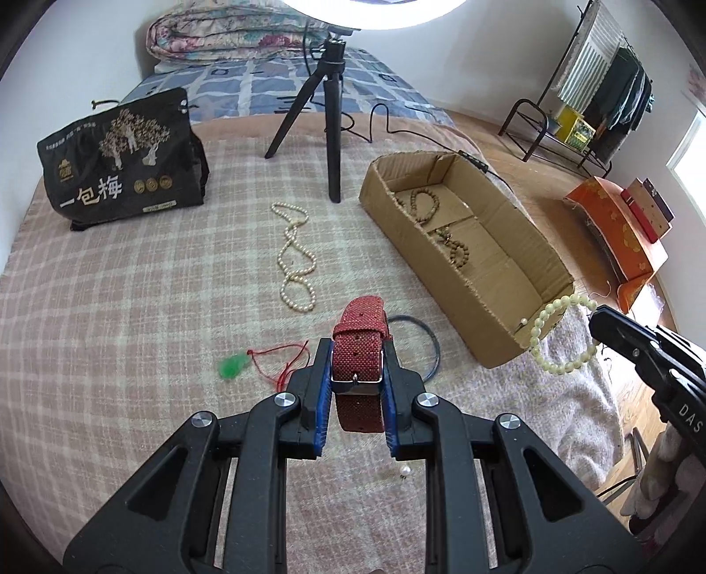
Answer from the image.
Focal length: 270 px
true width of the red-strap watch: 0.02 metres
nearer to lens (the red-strap watch / the cardboard box at (513,272)): the red-strap watch
camera depth of the black tripod at (332,64): 0.23 metres
depth to the black snack bag: 0.21 metres
